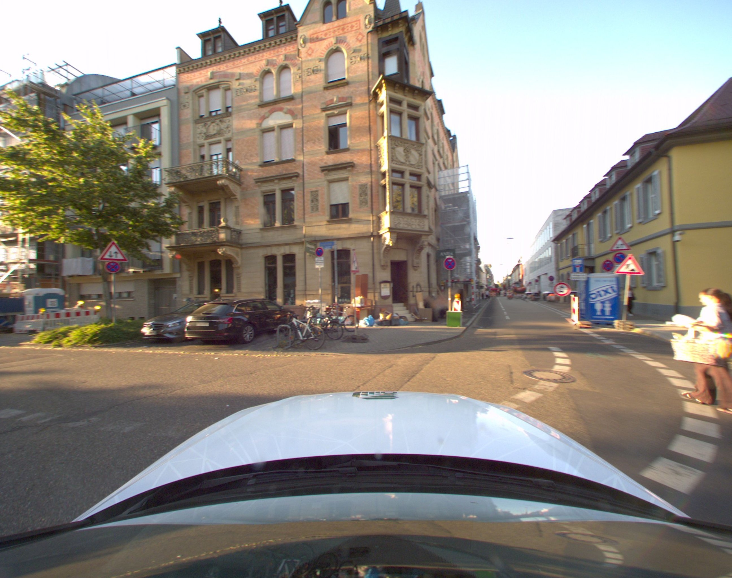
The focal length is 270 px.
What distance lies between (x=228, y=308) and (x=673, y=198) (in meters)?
19.0

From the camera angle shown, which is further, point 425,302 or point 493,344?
point 425,302

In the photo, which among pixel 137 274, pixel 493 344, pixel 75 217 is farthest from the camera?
pixel 137 274

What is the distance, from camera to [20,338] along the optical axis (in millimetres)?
12536

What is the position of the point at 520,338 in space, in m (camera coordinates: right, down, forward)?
(4.86, 1.64, 8.90)

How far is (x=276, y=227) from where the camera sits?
15.7 metres

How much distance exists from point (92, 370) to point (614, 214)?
26.6 metres

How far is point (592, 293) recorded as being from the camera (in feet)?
39.9

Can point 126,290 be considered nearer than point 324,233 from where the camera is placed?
No

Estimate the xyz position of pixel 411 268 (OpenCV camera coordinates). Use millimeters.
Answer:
(2188, -1004, 14936)

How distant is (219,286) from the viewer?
17.4 meters

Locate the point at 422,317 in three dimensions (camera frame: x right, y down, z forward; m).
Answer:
(2.70, 1.56, 14.53)

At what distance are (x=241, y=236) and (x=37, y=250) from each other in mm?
15954

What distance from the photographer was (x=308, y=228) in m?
15.1

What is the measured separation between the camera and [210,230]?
1543 cm

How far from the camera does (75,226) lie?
373 inches

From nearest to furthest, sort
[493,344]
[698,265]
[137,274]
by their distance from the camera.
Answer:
1. [493,344]
2. [698,265]
3. [137,274]

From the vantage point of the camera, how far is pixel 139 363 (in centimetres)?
682

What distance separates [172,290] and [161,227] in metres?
7.86

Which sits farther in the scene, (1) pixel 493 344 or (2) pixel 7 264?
(2) pixel 7 264

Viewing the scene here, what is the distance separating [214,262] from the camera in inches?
779

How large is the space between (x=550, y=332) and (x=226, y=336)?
36.0 ft

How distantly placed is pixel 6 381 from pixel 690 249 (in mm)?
22412
